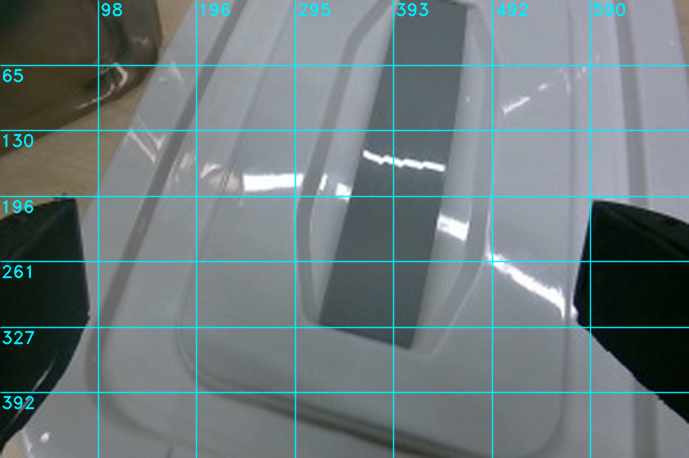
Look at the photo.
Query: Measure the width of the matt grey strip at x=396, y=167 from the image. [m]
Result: 0.025 m
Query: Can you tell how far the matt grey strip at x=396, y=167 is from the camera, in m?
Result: 0.148 m
